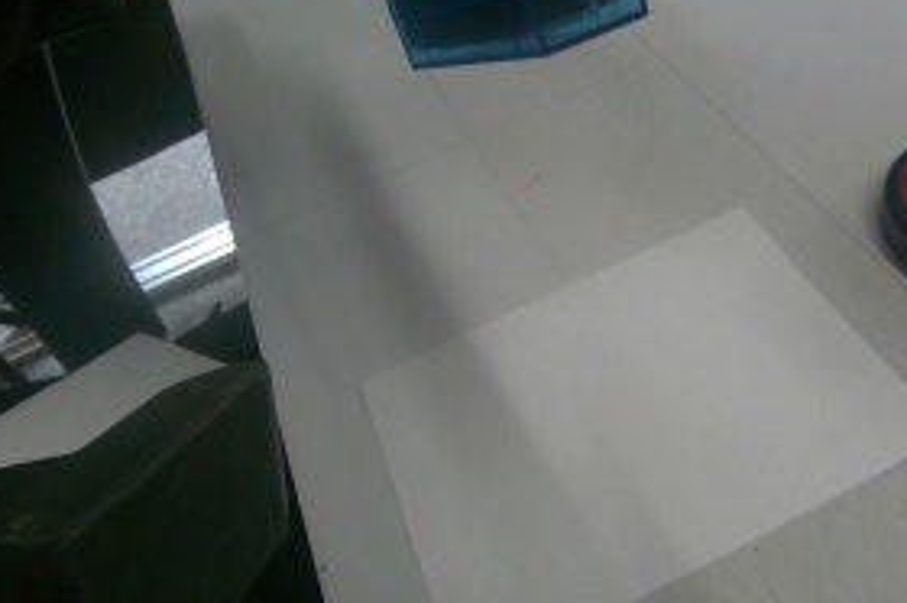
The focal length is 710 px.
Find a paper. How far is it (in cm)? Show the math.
Pixel: (636, 423)
Endpoints: (412, 536), (841, 321)
Size in pixels = √((841 - 412)² + (536 - 321)²) = 480 px
True size ≈ 14.6 cm
Distance = focal length · true size / size in pixels = 710 · 14.6 / 480 = 21.6 cm
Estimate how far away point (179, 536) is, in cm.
6.1
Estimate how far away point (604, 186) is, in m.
0.27
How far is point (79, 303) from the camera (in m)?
0.41
